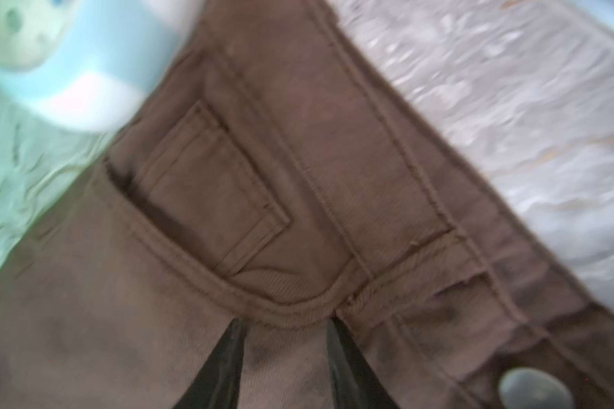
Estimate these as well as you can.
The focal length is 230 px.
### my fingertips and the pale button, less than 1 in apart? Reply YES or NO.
NO.

